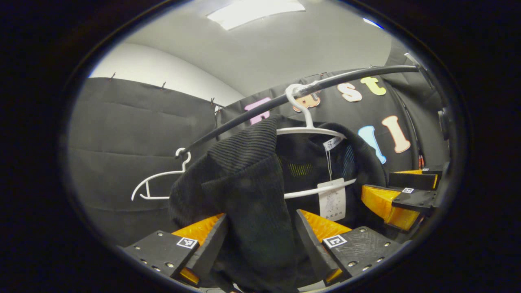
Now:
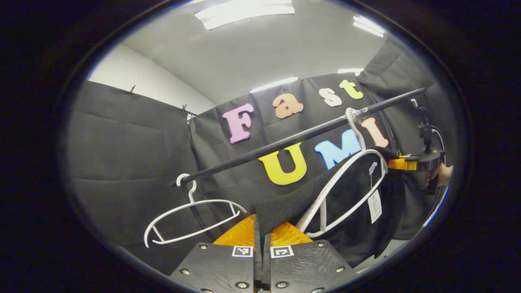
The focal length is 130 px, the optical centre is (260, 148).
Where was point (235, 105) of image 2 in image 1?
[257, 99]
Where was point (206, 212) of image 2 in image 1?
hidden
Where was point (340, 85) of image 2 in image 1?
[361, 80]
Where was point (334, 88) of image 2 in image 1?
[355, 83]
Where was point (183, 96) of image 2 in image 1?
[216, 91]
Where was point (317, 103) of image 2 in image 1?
[335, 97]
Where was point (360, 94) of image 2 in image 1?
[383, 90]
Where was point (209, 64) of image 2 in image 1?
[238, 60]
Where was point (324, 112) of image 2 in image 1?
[341, 106]
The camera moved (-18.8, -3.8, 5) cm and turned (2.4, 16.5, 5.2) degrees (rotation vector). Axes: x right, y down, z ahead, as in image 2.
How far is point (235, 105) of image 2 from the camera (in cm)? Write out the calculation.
Same point in image 1: (257, 99)
Lens distortion: too large to triangulate
Depth by eye ≈ 107.9 cm
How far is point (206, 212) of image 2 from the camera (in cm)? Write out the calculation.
Same point in image 1: hidden, so can't triangulate
Depth by eye ≈ 78.9 cm
